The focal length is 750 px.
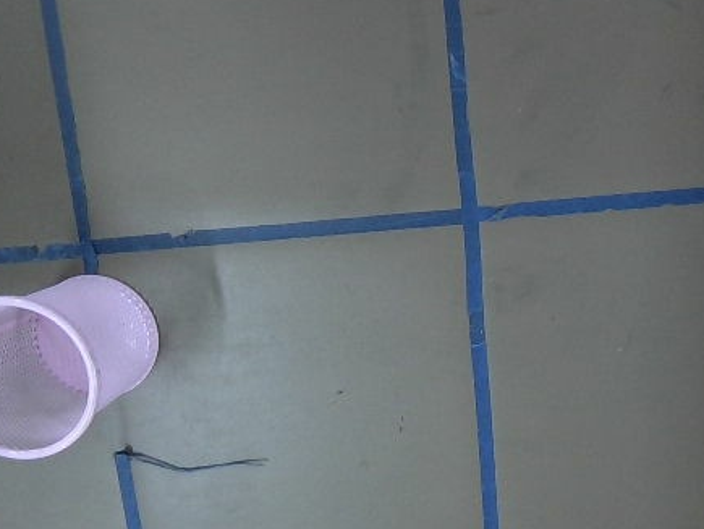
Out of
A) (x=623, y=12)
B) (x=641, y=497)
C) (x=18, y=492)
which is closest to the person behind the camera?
(x=623, y=12)

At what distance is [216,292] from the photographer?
0.499 metres

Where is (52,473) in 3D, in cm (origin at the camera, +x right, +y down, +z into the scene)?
(-20.6, 14.5, 53.4)

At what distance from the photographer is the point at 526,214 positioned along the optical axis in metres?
0.467

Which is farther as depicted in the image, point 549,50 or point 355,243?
point 355,243

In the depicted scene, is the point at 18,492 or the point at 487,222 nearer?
the point at 487,222

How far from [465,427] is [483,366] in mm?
44

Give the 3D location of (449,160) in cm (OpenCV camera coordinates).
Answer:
(6.0, -6.4, 46.8)

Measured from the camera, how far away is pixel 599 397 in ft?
1.574

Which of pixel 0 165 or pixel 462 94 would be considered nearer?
pixel 462 94

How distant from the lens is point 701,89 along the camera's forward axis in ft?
1.454

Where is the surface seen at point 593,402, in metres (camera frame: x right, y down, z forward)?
(0.158, 0.090, 0.480)

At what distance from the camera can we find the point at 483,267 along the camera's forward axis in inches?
18.74

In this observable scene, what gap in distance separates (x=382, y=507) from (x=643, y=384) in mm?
194

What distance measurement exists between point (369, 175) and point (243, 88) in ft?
0.307

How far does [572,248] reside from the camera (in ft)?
1.532

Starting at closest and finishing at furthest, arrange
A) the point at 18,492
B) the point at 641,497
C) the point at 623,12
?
the point at 623,12, the point at 641,497, the point at 18,492

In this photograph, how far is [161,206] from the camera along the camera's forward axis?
49.5 cm

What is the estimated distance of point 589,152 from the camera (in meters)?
0.457

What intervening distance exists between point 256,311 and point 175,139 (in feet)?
0.390

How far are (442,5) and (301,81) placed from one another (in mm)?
96

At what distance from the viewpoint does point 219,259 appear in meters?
0.496

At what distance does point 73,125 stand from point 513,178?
27.7 cm
